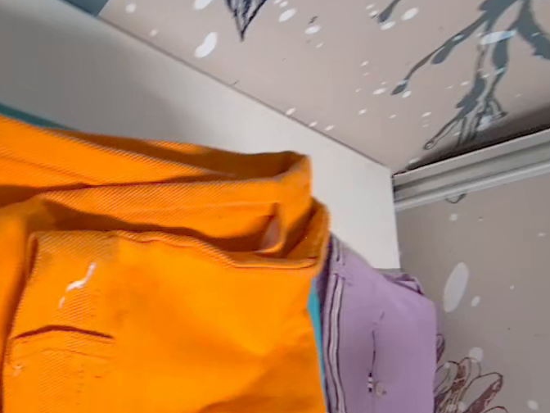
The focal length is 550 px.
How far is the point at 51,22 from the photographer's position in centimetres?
41.7

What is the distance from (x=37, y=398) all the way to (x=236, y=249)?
0.14 meters

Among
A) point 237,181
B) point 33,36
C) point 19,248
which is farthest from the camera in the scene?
point 33,36

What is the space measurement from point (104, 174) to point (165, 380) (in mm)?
109

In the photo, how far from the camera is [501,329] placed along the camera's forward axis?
2.699 ft

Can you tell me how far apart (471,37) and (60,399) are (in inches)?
22.23

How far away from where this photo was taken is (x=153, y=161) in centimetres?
27.9

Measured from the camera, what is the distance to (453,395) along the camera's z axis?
838 mm

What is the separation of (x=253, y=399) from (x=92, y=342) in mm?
145

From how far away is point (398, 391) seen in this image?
698mm

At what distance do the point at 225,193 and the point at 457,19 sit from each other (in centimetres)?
39.8

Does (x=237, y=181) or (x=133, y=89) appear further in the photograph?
(x=133, y=89)

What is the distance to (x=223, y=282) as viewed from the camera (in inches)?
11.78

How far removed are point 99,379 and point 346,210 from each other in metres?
0.53

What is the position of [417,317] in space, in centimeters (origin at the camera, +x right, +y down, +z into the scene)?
(17.3, 13.8, 76.9)

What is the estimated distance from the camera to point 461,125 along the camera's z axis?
84.3 cm

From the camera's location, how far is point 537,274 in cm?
81.5

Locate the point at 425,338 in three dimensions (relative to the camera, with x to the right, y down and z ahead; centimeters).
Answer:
(18.5, 16.5, 77.5)

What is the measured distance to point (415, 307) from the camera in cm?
77.0

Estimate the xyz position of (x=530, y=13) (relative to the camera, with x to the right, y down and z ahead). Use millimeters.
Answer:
(230, -166, 630)

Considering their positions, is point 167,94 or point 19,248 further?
point 167,94

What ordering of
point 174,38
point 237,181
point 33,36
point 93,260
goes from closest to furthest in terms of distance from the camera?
point 93,260 → point 237,181 → point 33,36 → point 174,38
